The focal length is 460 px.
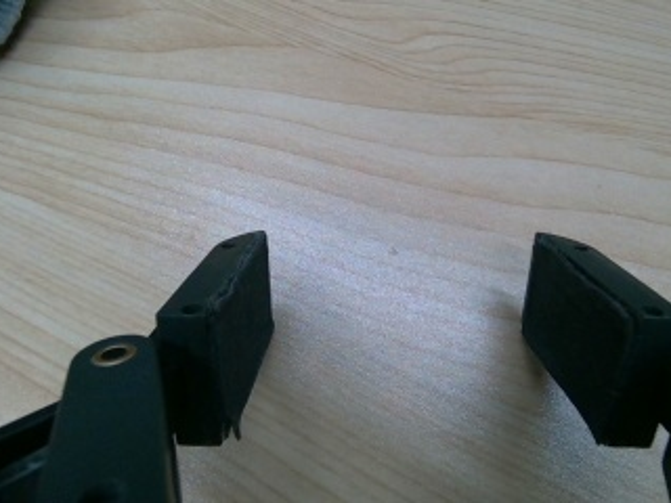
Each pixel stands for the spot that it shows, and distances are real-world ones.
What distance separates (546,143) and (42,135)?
0.148 meters

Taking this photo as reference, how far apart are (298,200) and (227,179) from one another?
21mm

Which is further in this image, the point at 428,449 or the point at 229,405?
the point at 428,449

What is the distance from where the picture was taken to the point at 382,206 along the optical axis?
12.1 centimetres

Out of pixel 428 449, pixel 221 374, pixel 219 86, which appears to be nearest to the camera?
pixel 221 374

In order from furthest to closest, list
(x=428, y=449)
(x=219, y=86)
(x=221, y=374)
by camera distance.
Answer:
(x=219, y=86) > (x=428, y=449) > (x=221, y=374)

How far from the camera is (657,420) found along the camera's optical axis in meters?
0.067

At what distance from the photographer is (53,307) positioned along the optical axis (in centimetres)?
11.2

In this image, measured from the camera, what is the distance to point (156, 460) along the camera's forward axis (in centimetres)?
4.4

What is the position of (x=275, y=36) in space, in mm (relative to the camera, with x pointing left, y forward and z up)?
(20, 157, 74)

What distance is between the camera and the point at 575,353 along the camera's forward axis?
0.076m

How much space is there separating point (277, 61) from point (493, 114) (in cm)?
7.2

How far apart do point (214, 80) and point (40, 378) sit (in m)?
0.097

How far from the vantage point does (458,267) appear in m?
0.112

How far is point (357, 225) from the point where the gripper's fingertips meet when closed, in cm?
1.8

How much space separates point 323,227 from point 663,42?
13.7 centimetres

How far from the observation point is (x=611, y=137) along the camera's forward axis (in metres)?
0.130

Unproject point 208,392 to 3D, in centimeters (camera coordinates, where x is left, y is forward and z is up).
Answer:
(1.7, 6.3, -1.9)

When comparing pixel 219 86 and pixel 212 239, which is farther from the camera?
pixel 219 86

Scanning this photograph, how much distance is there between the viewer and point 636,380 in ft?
0.214

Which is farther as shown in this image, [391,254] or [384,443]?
[391,254]

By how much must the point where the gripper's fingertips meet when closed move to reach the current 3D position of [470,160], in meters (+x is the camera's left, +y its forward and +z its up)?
(-0.023, 0.016, 0.032)

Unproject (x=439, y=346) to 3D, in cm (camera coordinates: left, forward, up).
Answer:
(-2.4, 10.2, -2.2)

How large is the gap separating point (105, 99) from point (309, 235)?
8.2 centimetres

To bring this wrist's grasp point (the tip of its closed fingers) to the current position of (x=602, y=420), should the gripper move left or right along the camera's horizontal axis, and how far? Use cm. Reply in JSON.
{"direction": "right", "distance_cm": 2.7}

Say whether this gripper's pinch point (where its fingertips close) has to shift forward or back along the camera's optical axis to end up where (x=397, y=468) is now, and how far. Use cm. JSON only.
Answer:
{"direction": "back", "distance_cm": 2.1}

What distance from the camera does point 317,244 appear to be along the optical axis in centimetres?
11.7
